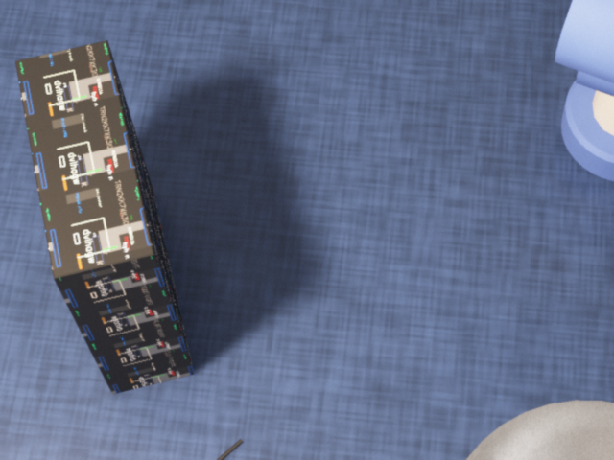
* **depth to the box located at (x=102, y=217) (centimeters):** 82.8
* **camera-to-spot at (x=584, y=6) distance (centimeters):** 77.2
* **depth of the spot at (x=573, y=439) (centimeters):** 95.7
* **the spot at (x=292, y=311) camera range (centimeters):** 102.3
